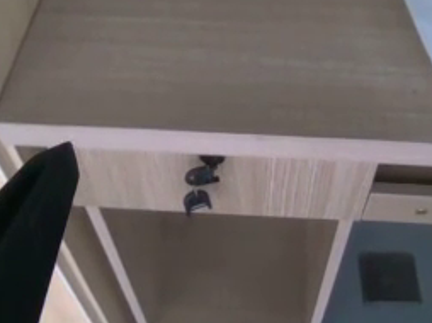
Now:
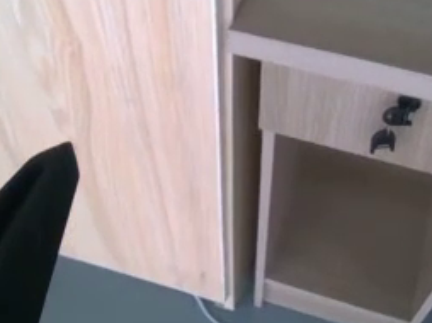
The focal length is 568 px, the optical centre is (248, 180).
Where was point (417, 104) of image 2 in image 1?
[219, 160]
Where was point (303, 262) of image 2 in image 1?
[188, 305]
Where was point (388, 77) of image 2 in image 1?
[176, 141]
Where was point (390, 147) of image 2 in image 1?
[207, 204]
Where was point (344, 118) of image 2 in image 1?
[154, 183]
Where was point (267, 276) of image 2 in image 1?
out of view
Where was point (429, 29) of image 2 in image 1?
[213, 77]
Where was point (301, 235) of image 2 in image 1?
[183, 274]
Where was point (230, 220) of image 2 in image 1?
[85, 293]
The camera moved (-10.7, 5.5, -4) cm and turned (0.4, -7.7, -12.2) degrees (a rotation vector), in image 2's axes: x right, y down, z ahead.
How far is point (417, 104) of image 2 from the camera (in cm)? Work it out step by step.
Same point in image 1: (219, 160)
Lens distortion: small
Without the rotation = (219, 160) rotated by (-0.4, 7.7, 12.2) degrees = (299, 166)
Shift in x = 299 - 417 = -118 px
Pixels from centre = 299 - 248 = 51 px
Depth = (focal length · move right - pixels from centre · move ahead) / shift = (568 · (-10.7) - 51 · (-4)) / (-118) = (-6077.6 - (-204)) / (-118) = -5873.6 / (-118) = 49.8 cm
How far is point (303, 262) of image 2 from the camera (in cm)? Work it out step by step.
Same point in image 1: (188, 305)
Lens distortion: small
Without the rotation = (188, 305) rotated by (-0.4, 7.7, 12.2) degrees = (239, 301)
Shift in x = 239 - 303 = -64 px
Pixels from centre = 239 - 248 = -9 px
Depth = (focal length · move right - pixels from centre · move ahead) / shift = (568 · (-10.7) - (-9) · (-4)) / (-64) = (-6077.6 - 36) / (-64) = -6113.6 / (-64) = 95.5 cm
